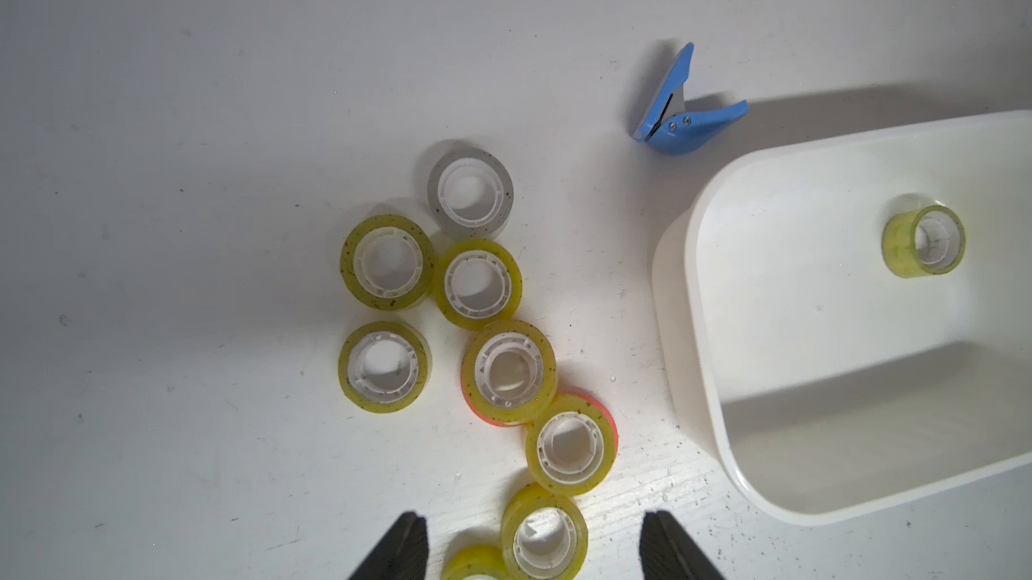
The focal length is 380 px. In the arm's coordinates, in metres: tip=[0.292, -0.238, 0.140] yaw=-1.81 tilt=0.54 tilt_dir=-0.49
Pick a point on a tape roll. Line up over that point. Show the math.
Tape roll: at (545, 531)
Spot straight below the gripper: (509, 429)
Offset right in the image ≈ 0.024 m
Offset up in the image ≈ -0.063 m
Image right, in the arm's axes = (cos(yaw), sin(yaw)) = (cos(-1.81), sin(-1.81)) = (-0.237, -0.972)
Image up, in the arm's axes = (-sin(yaw), cos(yaw)) = (0.972, -0.237)
Move = offset right × image right + offset up × image up = 0.024 × (-0.237, -0.972) + (-0.063) × (0.972, -0.237) = (-0.067, -0.008) m
Goal = tip + move = (0.292, -0.238) + (-0.067, -0.008) = (0.225, -0.246) m
Distance to move = √((-0.067)² + (-0.008)²) = 0.067 m
Lined up already (within 0.02 m)? 0.067 ≥ 0.02, so no
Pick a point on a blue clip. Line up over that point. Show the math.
Blue clip: at (673, 128)
Spot straight below the gripper: (509, 429)
Offset right in the image ≈ 0.095 m
Offset up in the image ≈ 0.156 m
Image right, in the arm's axes = (cos(yaw), sin(yaw)) = (cos(-1.81), sin(-1.81)) = (-0.237, -0.972)
Image up, in the arm's axes = (-sin(yaw), cos(yaw)) = (0.972, -0.237)
Move = offset right × image right + offset up × image up = 0.095 × (-0.237, -0.972) + 0.156 × (0.972, -0.237) = (0.129, -0.129) m
Goal = tip + move = (0.292, -0.238) + (0.129, -0.129) = (0.421, -0.367) m
Distance to move = √(0.129² + (-0.129)²) = 0.182 m
Lined up already (within 0.02 m)? 0.182 ≥ 0.02, so no
